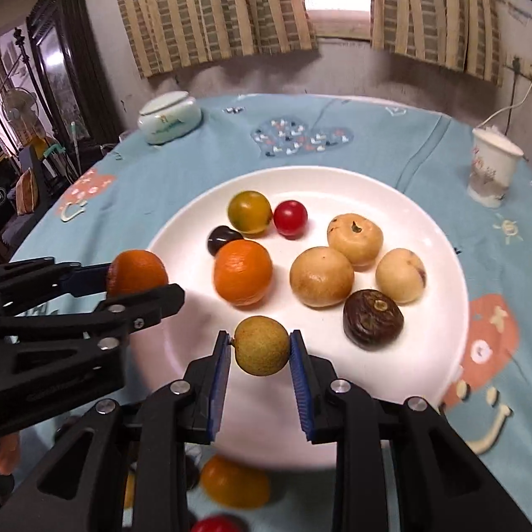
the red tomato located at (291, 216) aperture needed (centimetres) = 2.9
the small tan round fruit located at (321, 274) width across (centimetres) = 4.5
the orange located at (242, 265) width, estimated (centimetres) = 4.1
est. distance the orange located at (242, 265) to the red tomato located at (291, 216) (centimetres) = 7.2
